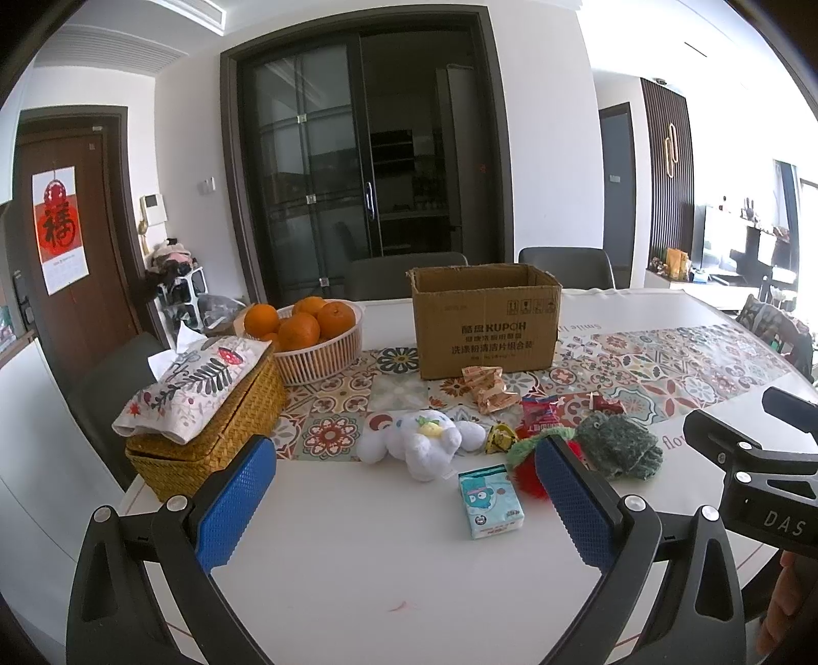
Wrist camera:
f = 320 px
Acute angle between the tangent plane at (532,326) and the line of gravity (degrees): 1
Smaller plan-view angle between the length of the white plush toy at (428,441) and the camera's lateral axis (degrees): 4
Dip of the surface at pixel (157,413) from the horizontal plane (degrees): 37
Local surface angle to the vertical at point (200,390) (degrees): 32
